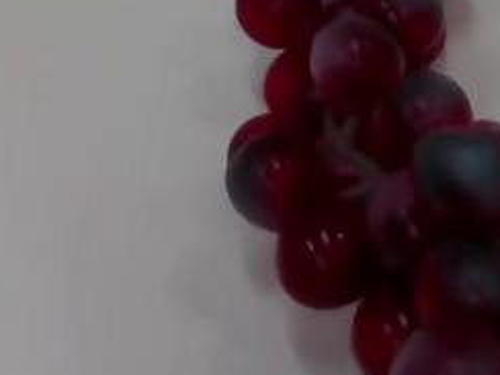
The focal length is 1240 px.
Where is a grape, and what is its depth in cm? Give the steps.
Location: (277, 7)
Edges: (236, 6), (320, 6)
Apparent span = 320 - 236 = 84 px
Physical span: about 1.8 cm
Distance from the camera = focal length * physical span / apparent span = 1240 * 1.8 / 84 = 26.6 cm
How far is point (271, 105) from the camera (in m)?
0.265
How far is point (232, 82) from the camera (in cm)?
29.0
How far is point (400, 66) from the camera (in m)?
0.252
